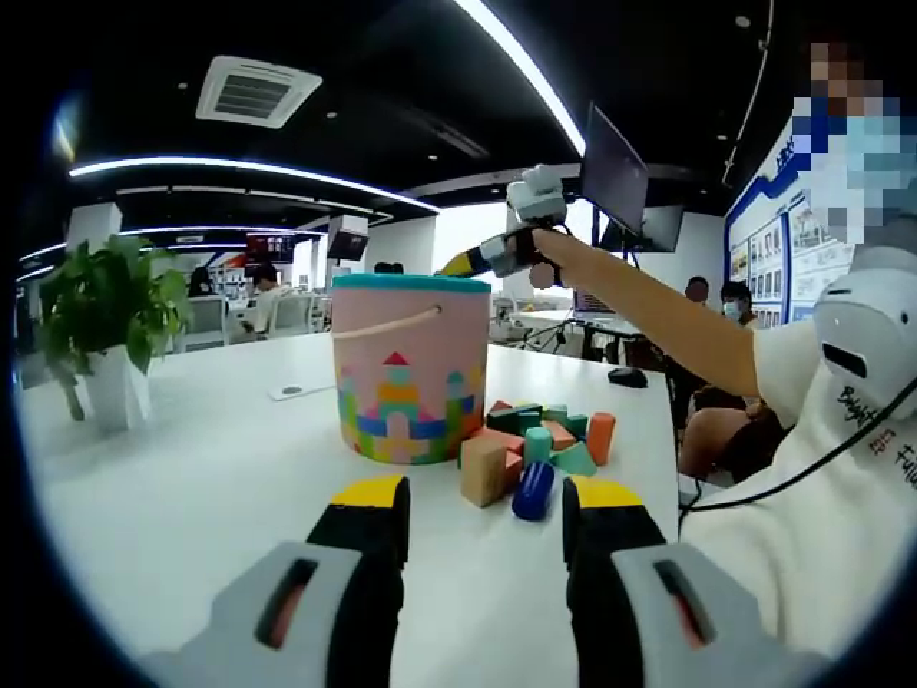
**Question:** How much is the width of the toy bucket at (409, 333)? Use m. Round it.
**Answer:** 0.17 metres.

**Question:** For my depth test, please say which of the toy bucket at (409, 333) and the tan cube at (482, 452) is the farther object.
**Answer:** The toy bucket.

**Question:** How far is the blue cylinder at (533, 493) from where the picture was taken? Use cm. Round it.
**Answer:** 23 centimetres.

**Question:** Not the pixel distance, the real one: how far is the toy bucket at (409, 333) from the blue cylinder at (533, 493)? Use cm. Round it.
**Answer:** 19 centimetres.

